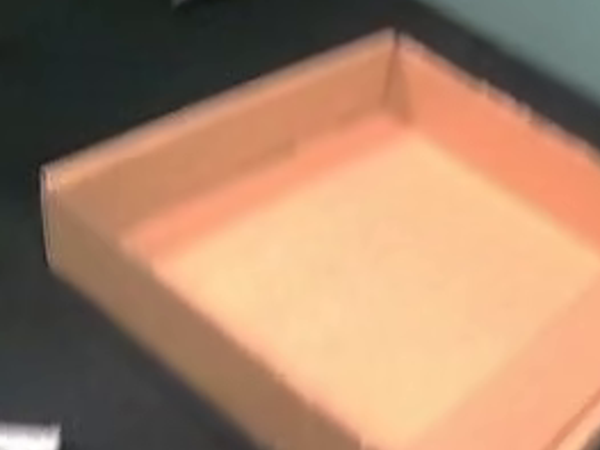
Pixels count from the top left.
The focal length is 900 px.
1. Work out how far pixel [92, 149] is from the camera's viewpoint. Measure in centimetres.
41.2 centimetres
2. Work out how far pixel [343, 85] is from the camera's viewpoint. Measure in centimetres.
43.6 centimetres
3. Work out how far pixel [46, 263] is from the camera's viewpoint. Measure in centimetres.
35.3 centimetres
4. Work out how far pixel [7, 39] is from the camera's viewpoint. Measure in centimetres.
46.9 centimetres
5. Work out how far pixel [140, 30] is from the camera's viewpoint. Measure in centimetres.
49.7 centimetres
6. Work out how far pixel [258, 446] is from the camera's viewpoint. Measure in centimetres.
30.0 centimetres
